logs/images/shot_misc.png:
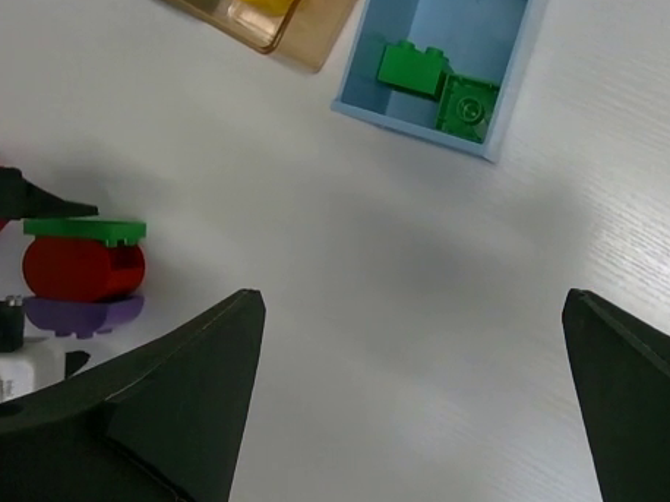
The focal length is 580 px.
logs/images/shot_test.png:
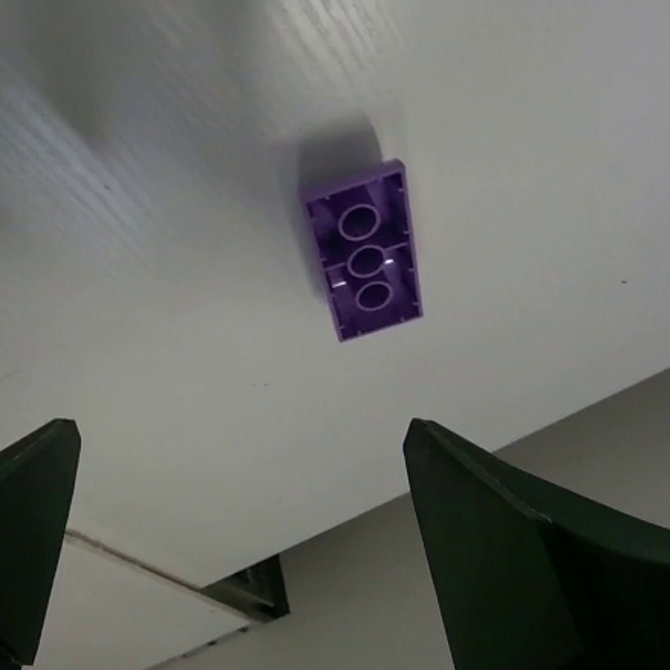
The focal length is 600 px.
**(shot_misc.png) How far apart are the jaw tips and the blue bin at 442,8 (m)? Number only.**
0.223

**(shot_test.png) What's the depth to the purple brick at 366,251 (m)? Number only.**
0.196

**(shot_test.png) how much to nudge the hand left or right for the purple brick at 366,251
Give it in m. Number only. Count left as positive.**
-0.041

